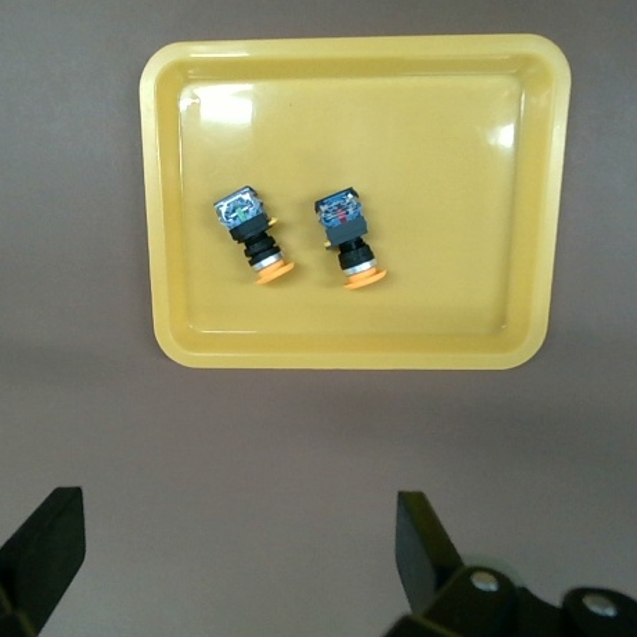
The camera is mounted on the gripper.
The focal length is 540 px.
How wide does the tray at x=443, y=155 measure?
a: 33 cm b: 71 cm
a
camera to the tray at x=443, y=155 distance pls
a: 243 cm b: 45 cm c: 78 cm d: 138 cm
b
